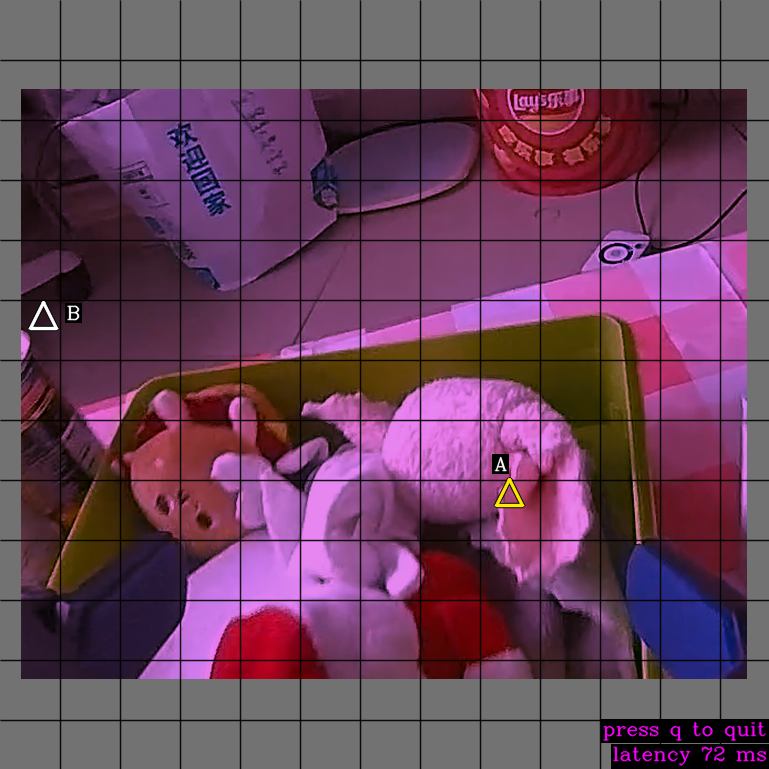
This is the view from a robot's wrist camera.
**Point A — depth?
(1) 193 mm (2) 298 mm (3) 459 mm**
2

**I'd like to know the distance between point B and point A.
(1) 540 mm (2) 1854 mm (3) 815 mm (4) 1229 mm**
4

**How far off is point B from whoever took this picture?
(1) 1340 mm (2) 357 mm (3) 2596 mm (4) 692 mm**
1

